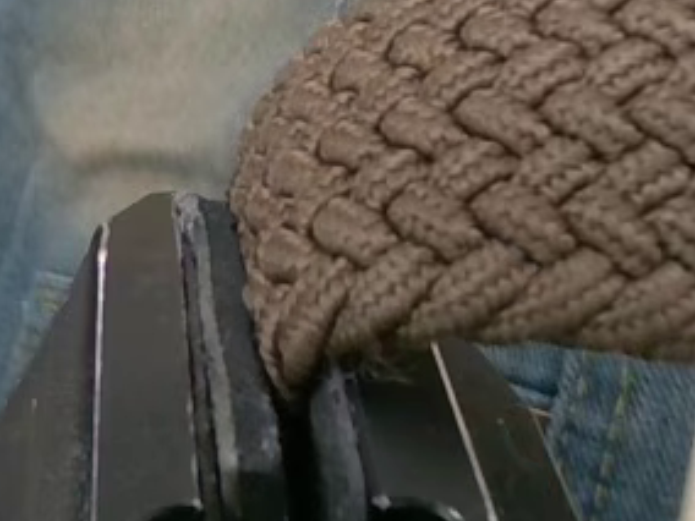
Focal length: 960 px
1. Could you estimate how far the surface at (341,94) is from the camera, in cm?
7.1 centimeters
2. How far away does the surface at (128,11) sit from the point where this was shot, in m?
0.253 meters
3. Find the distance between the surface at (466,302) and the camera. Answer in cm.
6.3 centimeters
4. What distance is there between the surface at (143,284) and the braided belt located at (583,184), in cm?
3.1 centimeters
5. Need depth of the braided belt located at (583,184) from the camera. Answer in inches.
2.5 inches
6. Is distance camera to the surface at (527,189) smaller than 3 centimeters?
No
